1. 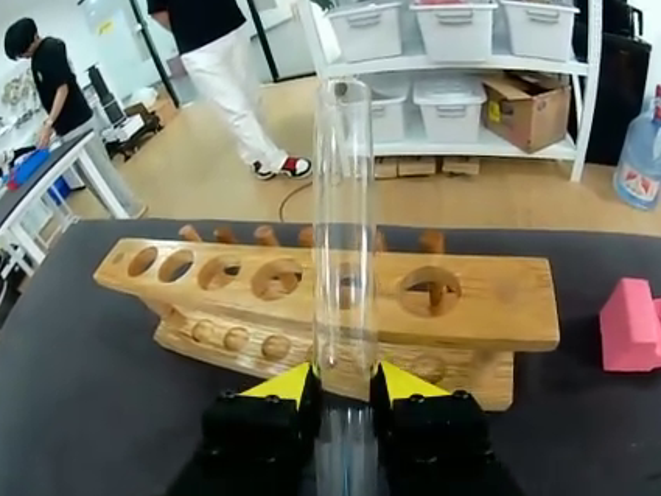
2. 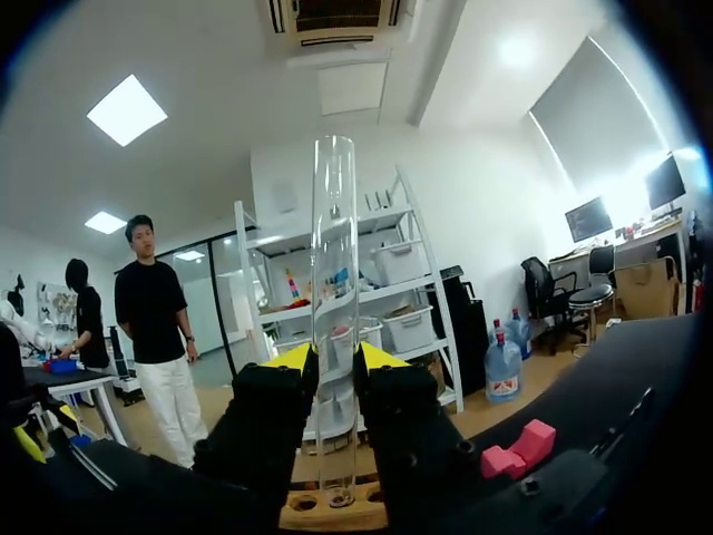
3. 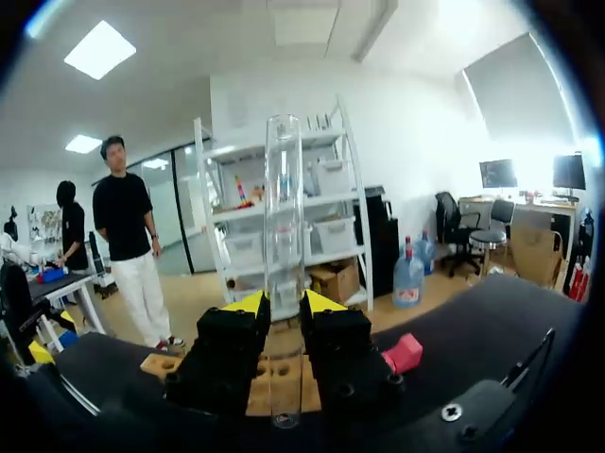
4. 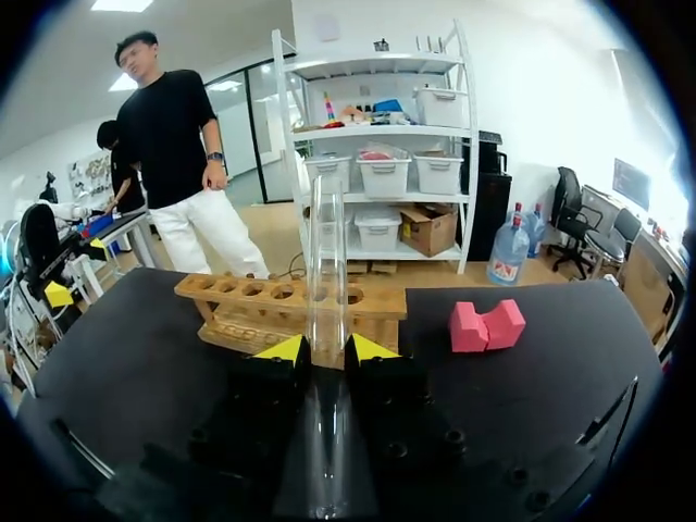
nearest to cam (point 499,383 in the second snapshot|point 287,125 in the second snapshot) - Point 499,383 in the second snapshot
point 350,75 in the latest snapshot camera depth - 1.37 m
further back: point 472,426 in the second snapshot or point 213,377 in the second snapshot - Point 213,377 in the second snapshot
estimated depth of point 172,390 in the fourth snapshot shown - 0.18 m
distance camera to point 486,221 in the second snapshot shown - 1.87 m
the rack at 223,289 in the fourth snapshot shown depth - 0.22 m
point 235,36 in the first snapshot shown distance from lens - 1.26 m
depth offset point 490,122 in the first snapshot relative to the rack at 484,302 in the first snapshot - 1.19 m
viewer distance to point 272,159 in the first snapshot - 1.72 m
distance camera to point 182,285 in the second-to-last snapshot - 2.73 m
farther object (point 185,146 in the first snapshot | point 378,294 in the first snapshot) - Point 185,146 in the first snapshot
